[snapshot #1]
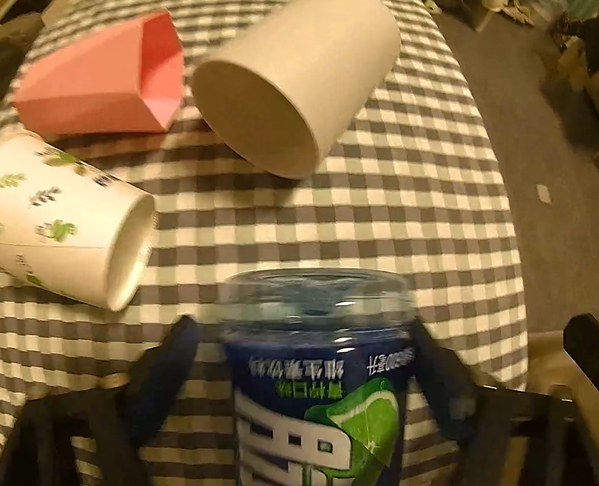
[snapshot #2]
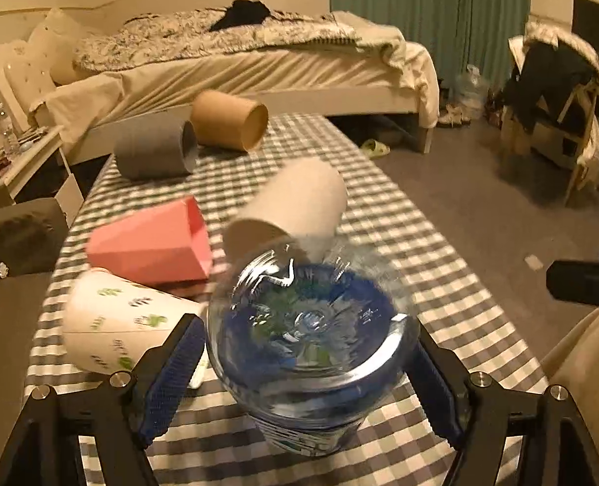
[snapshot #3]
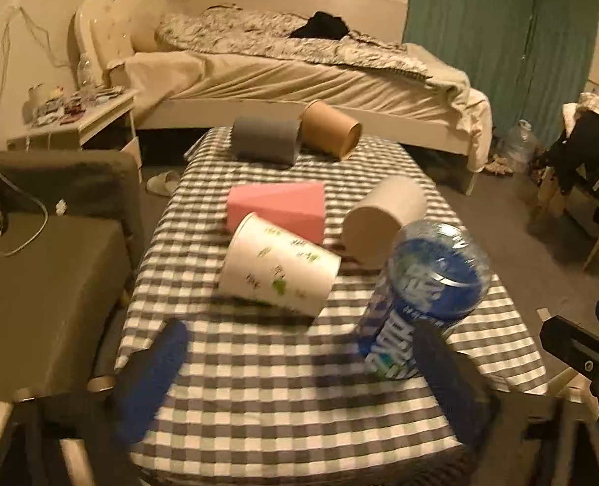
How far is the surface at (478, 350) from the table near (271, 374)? 18.6 centimeters.
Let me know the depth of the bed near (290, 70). 113.9 centimeters.
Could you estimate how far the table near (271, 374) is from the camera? 20.4 centimeters.
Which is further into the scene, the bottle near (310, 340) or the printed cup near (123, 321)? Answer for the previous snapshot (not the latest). The printed cup.
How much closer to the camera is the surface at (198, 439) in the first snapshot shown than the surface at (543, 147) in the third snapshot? 195.0 centimeters.
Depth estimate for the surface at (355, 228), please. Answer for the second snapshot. 27.9 centimeters.
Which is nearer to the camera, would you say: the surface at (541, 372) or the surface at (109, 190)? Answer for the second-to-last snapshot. The surface at (541, 372).
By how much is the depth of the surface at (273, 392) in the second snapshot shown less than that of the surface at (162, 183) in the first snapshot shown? 6.5 centimeters.
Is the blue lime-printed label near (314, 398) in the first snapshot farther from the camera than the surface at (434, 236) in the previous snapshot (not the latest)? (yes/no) No.
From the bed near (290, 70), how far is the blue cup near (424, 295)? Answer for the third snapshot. 125.2 centimeters.
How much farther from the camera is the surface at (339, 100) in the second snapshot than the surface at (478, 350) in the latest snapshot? 98.9 centimeters.
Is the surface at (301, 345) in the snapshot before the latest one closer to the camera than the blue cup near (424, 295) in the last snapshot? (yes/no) Yes.
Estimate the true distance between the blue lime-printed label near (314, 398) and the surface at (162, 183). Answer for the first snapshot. 12.8 centimeters.
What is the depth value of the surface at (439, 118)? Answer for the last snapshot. 127.7 centimeters.
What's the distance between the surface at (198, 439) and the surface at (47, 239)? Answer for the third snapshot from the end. 11.2 centimeters.
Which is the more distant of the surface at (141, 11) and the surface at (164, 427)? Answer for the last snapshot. The surface at (141, 11).
